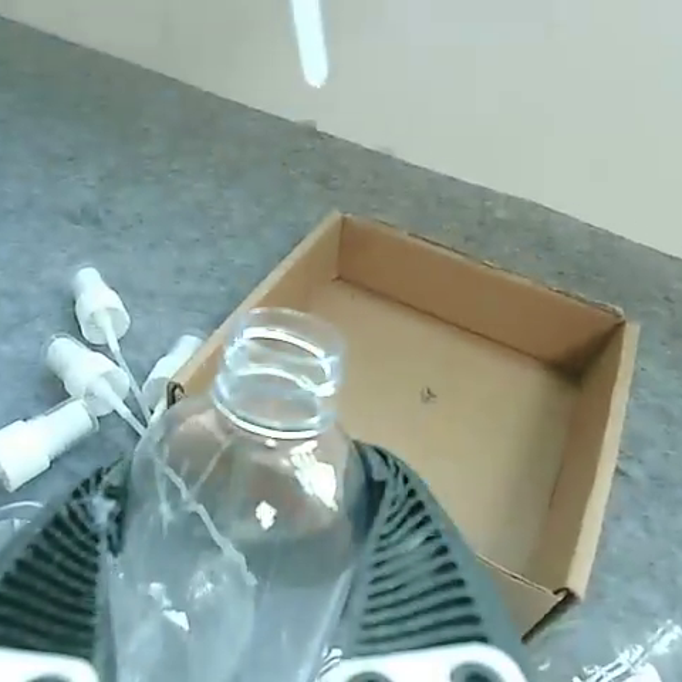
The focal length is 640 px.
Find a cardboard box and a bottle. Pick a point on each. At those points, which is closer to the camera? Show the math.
Cardboard box: pixel (490, 375), depth ≈ 31.5 cm
Bottle: pixel (243, 524), depth ≈ 10.4 cm
Depths: 10.4 < 31.5
Closer: bottle
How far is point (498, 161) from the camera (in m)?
0.44
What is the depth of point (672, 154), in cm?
38.4
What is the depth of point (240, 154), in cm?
45.8
